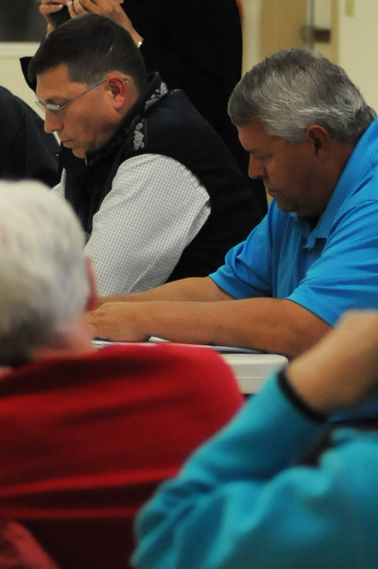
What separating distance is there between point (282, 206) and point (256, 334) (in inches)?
19.3

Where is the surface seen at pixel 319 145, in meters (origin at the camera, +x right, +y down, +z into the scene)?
(0.21, -0.22, 5.05)

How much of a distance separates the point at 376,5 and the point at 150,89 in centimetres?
640

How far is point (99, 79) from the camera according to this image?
5.77m

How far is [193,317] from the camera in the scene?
481 cm

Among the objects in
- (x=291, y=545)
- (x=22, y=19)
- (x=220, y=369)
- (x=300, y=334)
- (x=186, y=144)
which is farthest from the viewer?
(x=22, y=19)

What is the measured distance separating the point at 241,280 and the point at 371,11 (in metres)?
6.81

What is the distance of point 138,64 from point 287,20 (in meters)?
7.62

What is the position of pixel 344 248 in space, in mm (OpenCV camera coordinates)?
(240, -56, 4865)

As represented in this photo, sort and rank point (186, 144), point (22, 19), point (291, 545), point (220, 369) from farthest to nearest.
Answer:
1. point (22, 19)
2. point (186, 144)
3. point (220, 369)
4. point (291, 545)

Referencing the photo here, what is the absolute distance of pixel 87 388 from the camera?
2.83 m

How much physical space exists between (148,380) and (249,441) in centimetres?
39

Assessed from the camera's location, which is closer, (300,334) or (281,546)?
(281,546)

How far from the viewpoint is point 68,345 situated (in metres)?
2.92

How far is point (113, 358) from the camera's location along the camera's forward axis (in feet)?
9.37

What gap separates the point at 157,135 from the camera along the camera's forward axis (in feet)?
18.6

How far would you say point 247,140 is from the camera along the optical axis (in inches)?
201

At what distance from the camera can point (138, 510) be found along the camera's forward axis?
283 cm

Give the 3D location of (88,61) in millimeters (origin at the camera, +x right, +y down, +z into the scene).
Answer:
(-184, -408, 5772)

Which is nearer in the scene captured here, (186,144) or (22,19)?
(186,144)

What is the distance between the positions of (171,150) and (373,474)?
344cm

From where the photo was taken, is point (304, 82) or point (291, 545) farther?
point (304, 82)

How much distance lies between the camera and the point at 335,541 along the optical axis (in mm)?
2237
